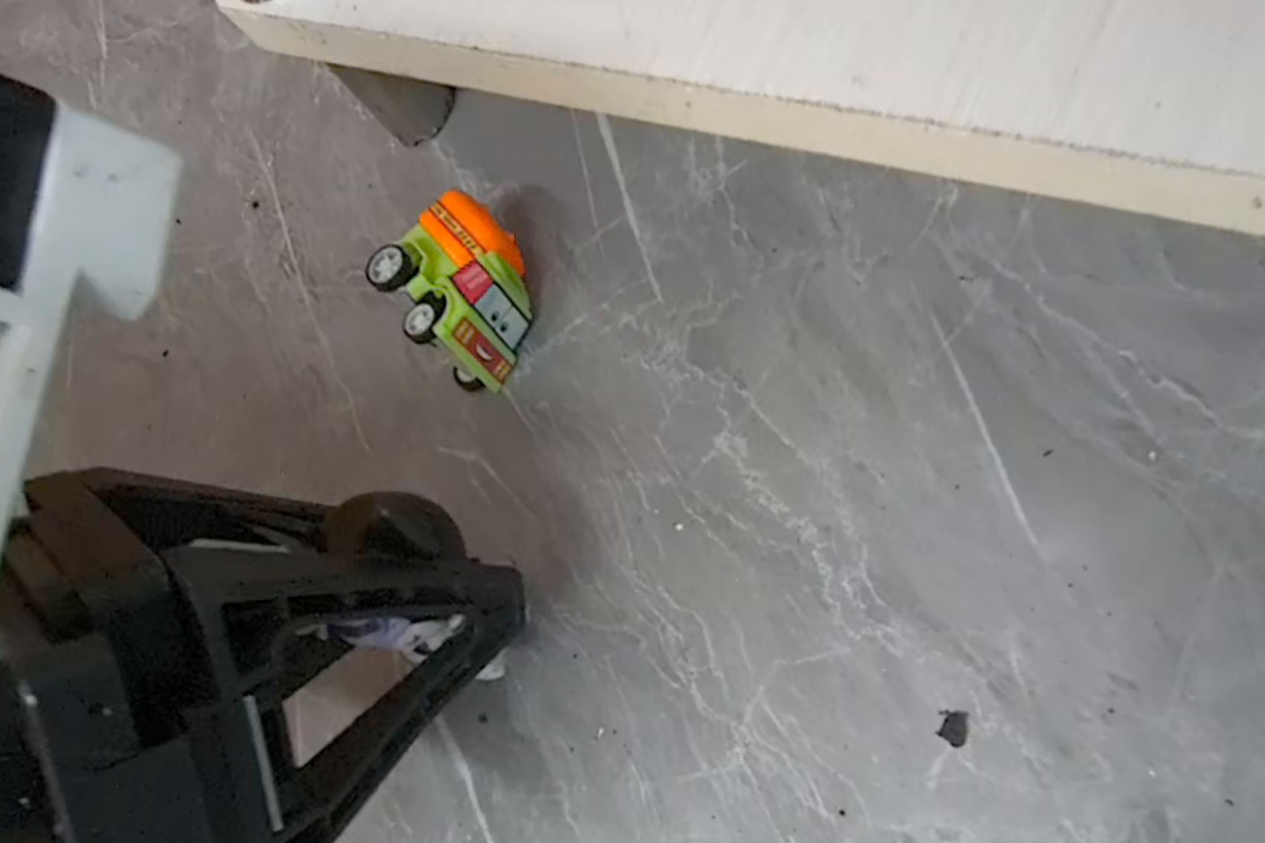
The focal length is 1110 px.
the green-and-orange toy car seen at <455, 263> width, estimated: 1.8 inches
